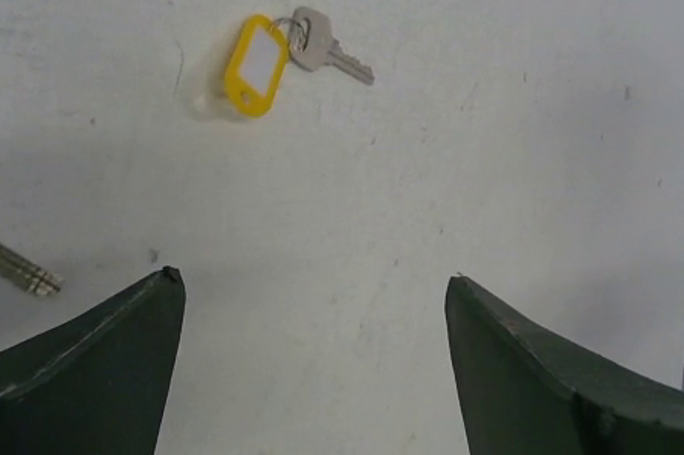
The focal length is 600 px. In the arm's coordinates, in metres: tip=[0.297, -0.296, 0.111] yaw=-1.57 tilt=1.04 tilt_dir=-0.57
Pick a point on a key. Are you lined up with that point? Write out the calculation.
Key: pixel (332, 48)
Going straight down, the gripper lands at: (146, 249)
Error right in the picture ≈ 0.084 m
Error up in the picture ≈ 0.083 m
Picture right, in the arm's axes = (cos(yaw), sin(yaw)) = (cos(-1.57), sin(-1.57)) = (0.001, -1.000)
Picture up, in the arm's axes = (-sin(yaw), cos(yaw)) = (1.000, 0.001)
Move = error right · picture right + error up · picture up = 0.084 · (0.001, -1.000) + 0.083 · (1.000, 0.001) = (0.083, -0.084) m
Target = tip + move = (0.297, -0.296) + (0.083, -0.084) = (0.380, -0.380) m
Distance to move = √(0.083² + (-0.084)²) = 0.118 m
Lined up (within 0.02 m)? 0.118 ≥ 0.02, so no
